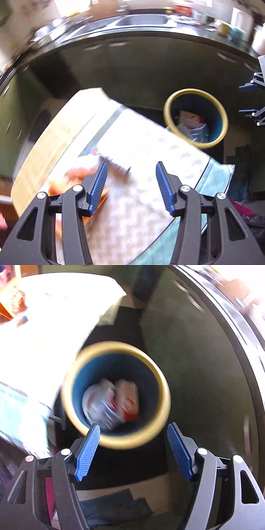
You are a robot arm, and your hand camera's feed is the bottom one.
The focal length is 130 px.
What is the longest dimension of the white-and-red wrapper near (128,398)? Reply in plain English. Taking its longest dimension, the white-and-red wrapper near (128,398) measures about 12.0 centimeters.
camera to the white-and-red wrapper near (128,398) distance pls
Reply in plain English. The range from the camera to the white-and-red wrapper near (128,398) is 37.4 centimeters.
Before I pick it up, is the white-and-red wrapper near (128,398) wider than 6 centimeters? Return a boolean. true
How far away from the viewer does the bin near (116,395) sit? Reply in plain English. The distance between the lens and the bin near (116,395) is 38.8 centimeters.
